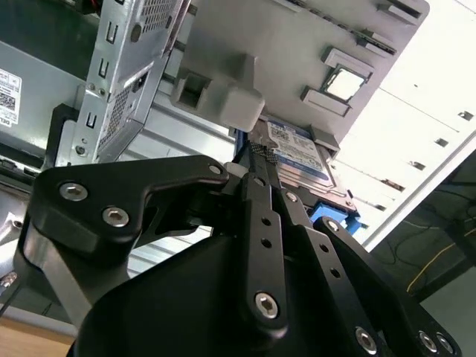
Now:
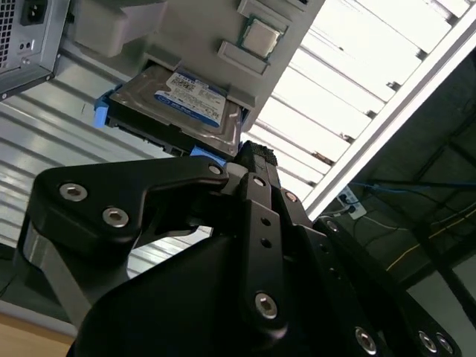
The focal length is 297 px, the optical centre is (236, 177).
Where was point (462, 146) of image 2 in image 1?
out of view
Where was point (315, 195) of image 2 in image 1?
[384, 218]
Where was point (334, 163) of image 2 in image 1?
[403, 188]
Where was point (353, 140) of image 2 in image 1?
[423, 166]
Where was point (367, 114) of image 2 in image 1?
[438, 142]
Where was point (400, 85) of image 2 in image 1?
[471, 115]
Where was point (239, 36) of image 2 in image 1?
[323, 84]
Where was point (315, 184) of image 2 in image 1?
[384, 208]
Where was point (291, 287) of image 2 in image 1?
on the gripper
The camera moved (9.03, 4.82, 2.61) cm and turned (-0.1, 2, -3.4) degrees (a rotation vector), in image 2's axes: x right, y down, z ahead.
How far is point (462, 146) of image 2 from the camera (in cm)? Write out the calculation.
Same point in image 1: out of view, so can't triangulate
Depth ~ 123.0 cm
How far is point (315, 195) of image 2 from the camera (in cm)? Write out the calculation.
Same point in image 1: (384, 218)
Lens distortion: small
Corrected for the turn = (384, 218) rotated by (0.1, -2, 3.4) degrees = (369, 225)
Shift in x = 369 - 315 = 54 px
Pixels from centre = 369 - 236 = 133 px
Depth = (focal length * move right - pixels from centre * move ahead) / shift = (297 * 9.03 - 133 * 2.61) / 54 = (2681.91 - 347.13) / 54 = 2334.78 / 54 = 43.2 cm
